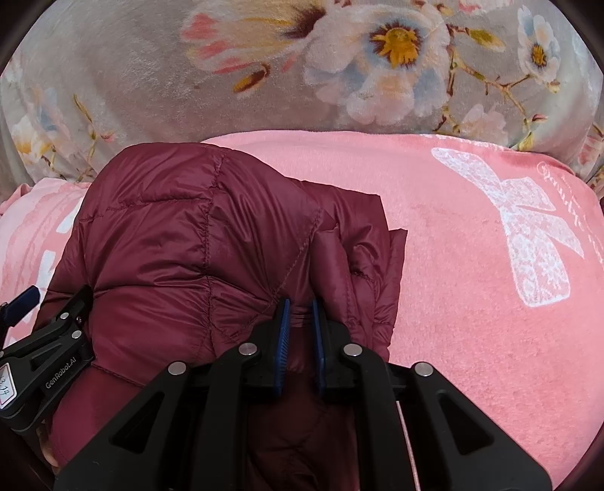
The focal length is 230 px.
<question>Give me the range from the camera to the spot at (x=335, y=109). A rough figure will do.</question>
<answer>Roughly 11 in</answer>
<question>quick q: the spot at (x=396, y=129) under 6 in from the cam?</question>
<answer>No</answer>
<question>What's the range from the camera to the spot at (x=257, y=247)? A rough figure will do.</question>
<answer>Roughly 5 in</answer>
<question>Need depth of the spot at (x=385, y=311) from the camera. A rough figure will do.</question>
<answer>Roughly 5 in</answer>
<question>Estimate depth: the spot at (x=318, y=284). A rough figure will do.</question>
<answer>Roughly 4 in</answer>
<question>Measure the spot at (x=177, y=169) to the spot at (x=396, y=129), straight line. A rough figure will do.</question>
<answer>Roughly 13 in</answer>
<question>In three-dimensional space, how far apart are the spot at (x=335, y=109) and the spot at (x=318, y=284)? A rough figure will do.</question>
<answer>Roughly 11 in</answer>
